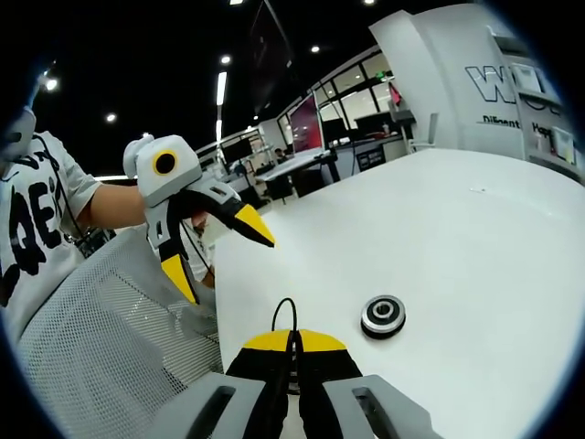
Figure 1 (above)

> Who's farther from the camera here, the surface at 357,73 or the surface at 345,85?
surface at 345,85
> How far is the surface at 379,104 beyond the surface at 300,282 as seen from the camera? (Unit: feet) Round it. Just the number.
8
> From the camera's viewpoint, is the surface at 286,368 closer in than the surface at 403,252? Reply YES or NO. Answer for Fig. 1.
YES.
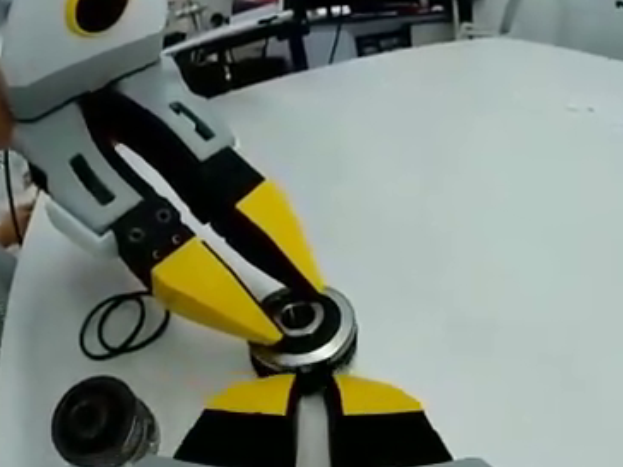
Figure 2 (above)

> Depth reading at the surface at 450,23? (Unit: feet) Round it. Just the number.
6
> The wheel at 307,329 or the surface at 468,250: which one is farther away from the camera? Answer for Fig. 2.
surface at 468,250
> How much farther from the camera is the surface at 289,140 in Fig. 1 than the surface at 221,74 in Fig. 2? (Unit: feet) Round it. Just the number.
6
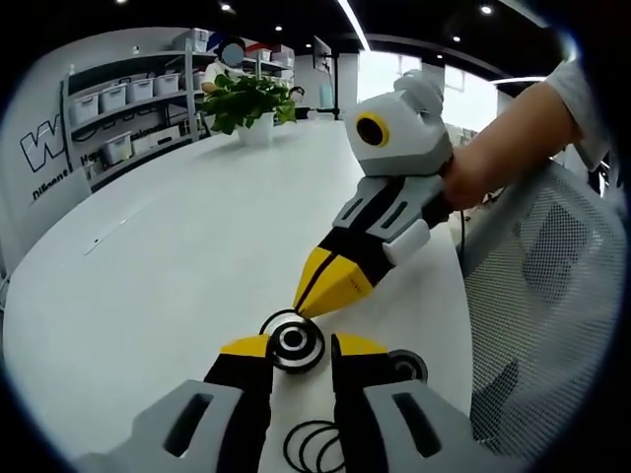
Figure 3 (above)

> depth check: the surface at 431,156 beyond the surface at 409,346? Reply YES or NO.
NO.
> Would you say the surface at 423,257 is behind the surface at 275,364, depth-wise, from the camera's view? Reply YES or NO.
YES.
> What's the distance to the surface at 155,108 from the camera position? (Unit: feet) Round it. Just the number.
5
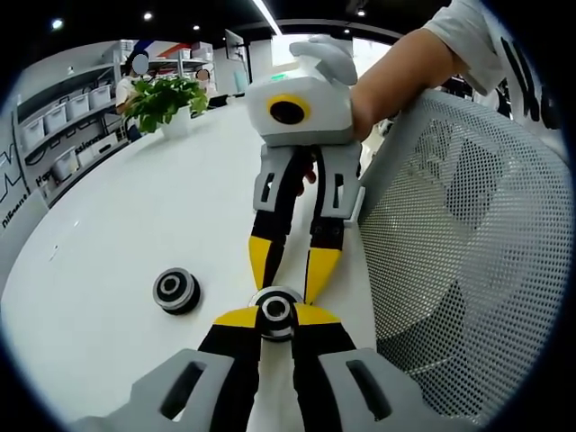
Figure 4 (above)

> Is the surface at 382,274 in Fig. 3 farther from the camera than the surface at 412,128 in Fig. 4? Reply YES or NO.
NO.
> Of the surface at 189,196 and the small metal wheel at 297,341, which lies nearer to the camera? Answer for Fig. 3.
small metal wheel at 297,341
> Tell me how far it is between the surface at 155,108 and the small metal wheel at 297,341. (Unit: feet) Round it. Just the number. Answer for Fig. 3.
10
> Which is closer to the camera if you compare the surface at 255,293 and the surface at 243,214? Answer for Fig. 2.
surface at 243,214
